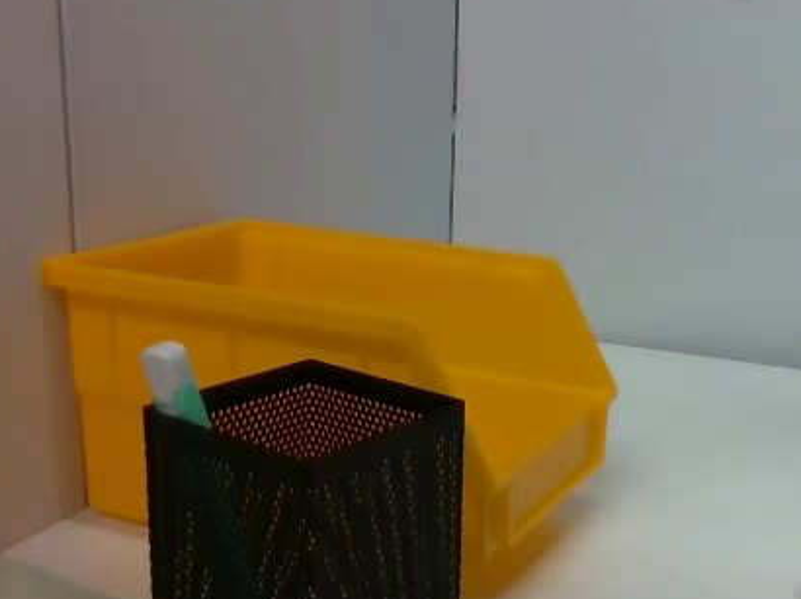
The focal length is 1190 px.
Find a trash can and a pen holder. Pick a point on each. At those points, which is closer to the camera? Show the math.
Trash can: pixel (350, 334), depth ≈ 45.6 cm
Pen holder: pixel (311, 596), depth ≈ 33.8 cm
Depths: 33.8 < 45.6
Answer: pen holder
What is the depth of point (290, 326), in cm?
46.8
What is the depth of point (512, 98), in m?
0.870
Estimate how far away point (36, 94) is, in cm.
49.5
